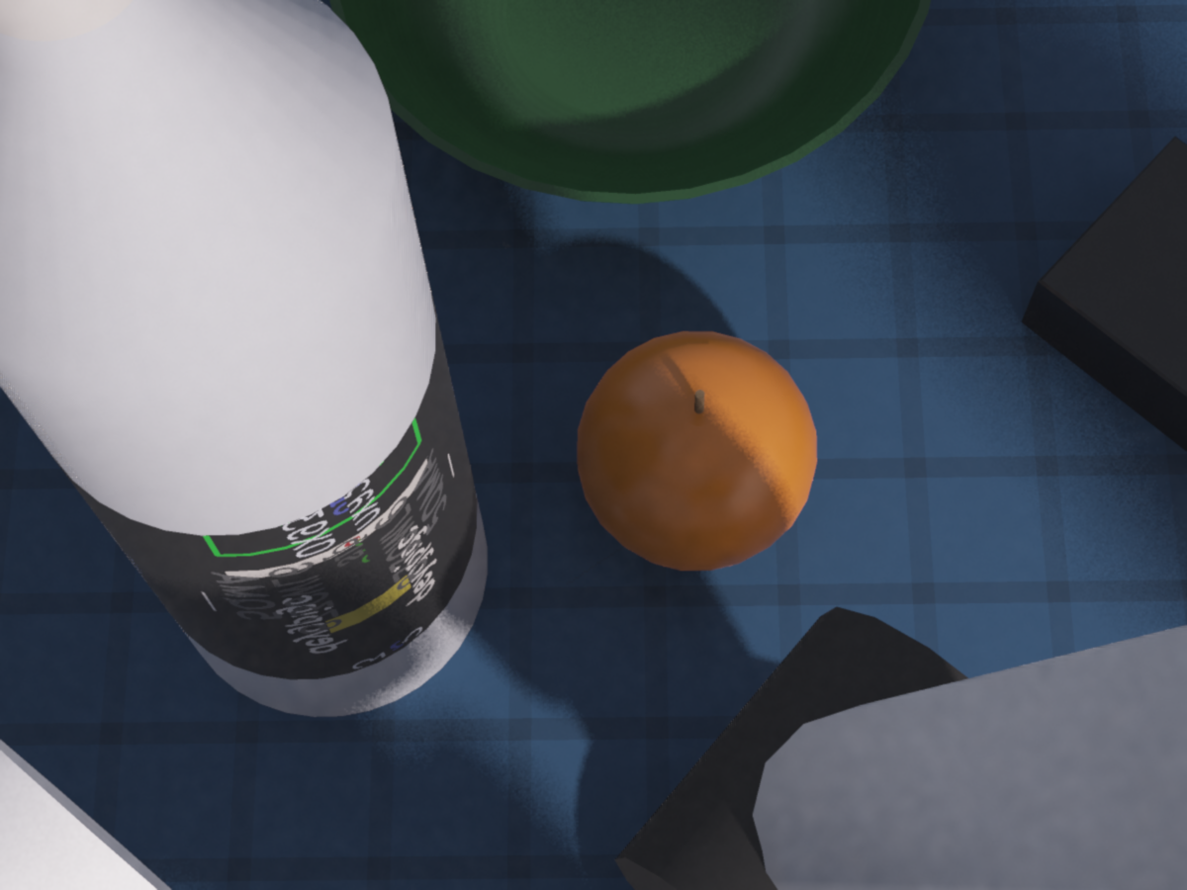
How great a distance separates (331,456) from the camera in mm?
406

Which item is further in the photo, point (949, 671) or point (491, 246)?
point (491, 246)

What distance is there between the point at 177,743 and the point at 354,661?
0.074 m

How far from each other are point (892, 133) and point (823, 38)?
0.036 m

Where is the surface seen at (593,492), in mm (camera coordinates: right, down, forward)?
(0, 13, 549)

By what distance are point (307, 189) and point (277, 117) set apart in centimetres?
1.4

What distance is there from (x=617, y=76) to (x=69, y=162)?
0.333 m

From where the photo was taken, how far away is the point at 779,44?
63.6 centimetres

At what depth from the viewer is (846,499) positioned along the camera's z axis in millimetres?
587

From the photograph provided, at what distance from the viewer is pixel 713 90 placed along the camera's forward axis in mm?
632

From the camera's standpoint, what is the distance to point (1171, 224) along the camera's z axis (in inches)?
22.98

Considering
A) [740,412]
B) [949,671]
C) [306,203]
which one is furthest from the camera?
[740,412]

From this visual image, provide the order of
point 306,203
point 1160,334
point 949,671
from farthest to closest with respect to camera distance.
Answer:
1. point 1160,334
2. point 949,671
3. point 306,203

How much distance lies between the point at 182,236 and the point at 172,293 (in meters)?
0.011

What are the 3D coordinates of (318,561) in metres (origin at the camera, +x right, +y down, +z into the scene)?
(-0.060, 0.025, 0.450)

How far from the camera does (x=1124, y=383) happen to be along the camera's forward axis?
586mm

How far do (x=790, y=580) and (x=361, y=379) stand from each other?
0.219 meters

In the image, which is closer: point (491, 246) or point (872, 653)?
point (872, 653)

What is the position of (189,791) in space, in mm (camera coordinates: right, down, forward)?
(-110, 94, 561)

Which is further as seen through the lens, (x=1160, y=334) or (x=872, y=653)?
(x=1160, y=334)

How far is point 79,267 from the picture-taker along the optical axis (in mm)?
335

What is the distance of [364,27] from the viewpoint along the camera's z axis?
1.984 ft

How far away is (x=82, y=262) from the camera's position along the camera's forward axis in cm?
33.4
